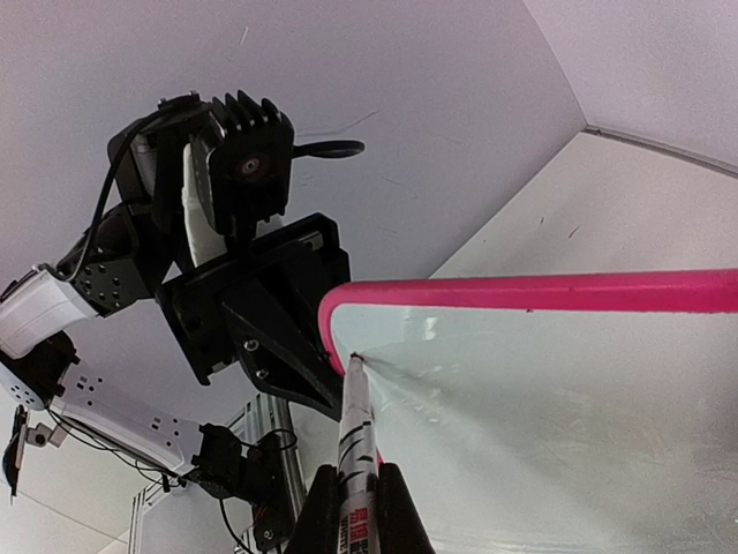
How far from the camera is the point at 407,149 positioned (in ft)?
1.871

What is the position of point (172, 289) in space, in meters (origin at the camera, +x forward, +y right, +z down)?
(0.174, -0.089, 0.005)

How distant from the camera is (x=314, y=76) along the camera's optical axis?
49.2cm

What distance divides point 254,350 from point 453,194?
51.1 cm

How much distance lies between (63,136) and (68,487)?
1140mm

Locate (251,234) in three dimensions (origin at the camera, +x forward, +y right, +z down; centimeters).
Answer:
(18.8, -5.3, -2.1)

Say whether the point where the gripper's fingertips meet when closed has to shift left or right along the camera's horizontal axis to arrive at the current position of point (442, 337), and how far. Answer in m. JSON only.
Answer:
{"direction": "right", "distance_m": 0.020}

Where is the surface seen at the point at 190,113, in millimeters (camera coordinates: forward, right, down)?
(200, -97, -94)

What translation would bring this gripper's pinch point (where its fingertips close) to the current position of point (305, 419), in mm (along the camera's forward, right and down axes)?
(524, -93, 180)

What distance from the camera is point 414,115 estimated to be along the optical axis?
55.0 centimetres

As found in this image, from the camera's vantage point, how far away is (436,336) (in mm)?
109

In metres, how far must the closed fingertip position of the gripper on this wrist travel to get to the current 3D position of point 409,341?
0.042

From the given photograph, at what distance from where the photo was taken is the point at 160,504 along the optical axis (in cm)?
71.6

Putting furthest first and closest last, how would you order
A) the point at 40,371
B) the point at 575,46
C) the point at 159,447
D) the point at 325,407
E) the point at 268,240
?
the point at 575,46 > the point at 159,447 > the point at 40,371 > the point at 268,240 > the point at 325,407

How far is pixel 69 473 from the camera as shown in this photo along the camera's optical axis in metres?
0.846

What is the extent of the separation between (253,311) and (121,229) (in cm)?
13.9

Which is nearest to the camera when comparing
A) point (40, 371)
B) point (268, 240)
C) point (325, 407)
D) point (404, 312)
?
point (404, 312)

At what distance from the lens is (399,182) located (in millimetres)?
590

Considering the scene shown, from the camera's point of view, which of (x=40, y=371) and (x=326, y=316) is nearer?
(x=326, y=316)

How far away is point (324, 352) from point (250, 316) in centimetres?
3.6

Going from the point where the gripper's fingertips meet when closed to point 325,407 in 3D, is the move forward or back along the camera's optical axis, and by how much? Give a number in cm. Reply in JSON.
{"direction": "forward", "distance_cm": 7.0}

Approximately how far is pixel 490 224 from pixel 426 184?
0.128 metres

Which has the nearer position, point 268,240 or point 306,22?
point 268,240

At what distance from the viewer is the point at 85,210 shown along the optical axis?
1.563 ft

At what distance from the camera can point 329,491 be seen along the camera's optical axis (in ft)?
0.259

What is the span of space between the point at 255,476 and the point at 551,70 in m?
0.802
